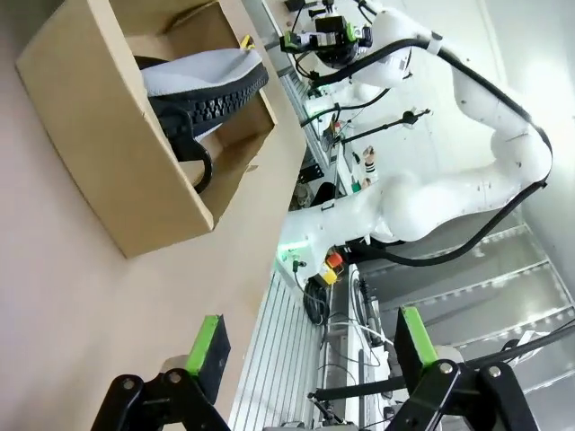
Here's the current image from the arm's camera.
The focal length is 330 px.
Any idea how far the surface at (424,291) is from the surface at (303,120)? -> 2.29 metres
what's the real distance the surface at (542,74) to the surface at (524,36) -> 0.51 metres
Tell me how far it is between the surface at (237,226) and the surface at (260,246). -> 0.06 metres
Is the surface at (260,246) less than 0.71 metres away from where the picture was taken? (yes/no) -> yes
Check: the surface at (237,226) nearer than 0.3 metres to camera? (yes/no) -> no
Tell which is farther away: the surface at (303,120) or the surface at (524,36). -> the surface at (524,36)
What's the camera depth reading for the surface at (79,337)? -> 0.17 metres
